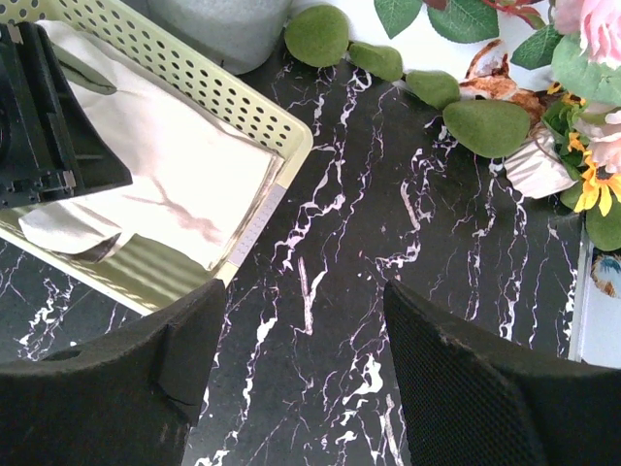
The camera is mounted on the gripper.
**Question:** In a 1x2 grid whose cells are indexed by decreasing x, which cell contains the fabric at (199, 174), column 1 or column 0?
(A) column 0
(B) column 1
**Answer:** (B) column 1

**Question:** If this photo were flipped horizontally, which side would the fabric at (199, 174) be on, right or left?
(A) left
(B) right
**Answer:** (B) right

